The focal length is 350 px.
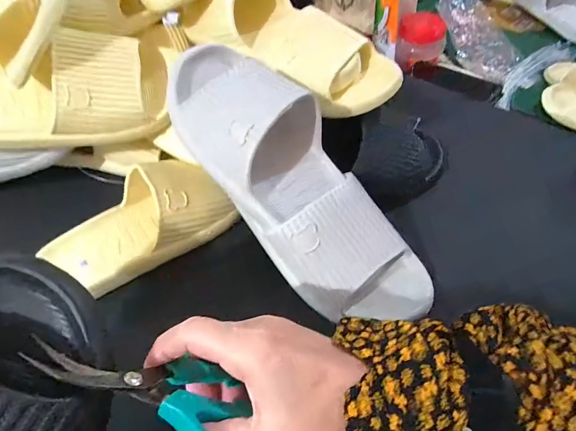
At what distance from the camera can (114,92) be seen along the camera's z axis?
35.2 cm

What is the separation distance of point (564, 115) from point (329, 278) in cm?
66.0

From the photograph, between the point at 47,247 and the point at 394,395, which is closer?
the point at 394,395

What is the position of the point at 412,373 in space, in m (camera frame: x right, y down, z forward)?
(0.066, 0.084, 0.184)

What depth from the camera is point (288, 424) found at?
171 mm

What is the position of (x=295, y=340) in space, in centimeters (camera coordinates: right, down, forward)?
(0.4, 7.0, 19.5)

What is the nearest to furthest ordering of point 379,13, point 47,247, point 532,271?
point 47,247 < point 532,271 < point 379,13

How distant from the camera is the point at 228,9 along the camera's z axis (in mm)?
376

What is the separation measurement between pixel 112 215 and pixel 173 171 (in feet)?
0.29

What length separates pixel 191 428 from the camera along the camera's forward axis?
0.17 meters

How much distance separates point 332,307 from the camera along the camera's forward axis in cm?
29.5

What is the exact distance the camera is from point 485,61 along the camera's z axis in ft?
2.73

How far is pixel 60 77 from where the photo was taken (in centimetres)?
33.7

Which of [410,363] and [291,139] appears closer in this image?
[410,363]

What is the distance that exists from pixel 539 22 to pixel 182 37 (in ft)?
3.32

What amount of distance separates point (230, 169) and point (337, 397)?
0.19m

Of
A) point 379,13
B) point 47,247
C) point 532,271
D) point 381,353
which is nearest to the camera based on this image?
point 381,353

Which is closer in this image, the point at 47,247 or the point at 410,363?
the point at 410,363

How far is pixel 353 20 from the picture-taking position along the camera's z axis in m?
0.67

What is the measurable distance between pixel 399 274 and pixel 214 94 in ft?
0.75

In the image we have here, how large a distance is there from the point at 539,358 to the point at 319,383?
12.5 centimetres

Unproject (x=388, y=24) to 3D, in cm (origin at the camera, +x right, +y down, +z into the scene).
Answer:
(18.4, -34.9, 63.6)

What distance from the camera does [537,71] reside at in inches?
29.79
